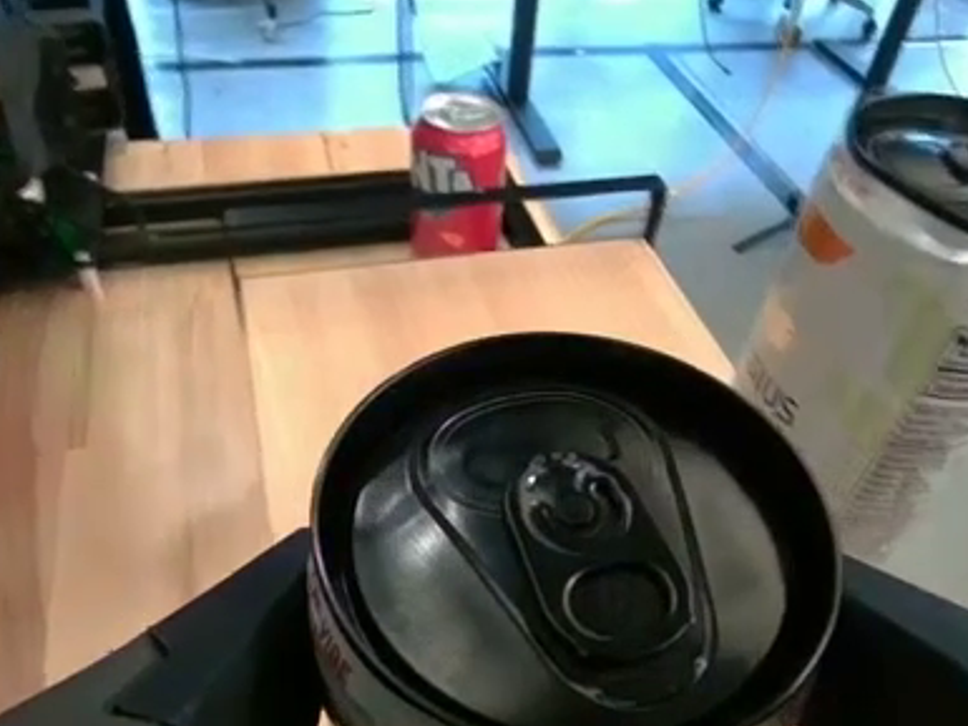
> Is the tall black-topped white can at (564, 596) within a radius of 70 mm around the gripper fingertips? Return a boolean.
true
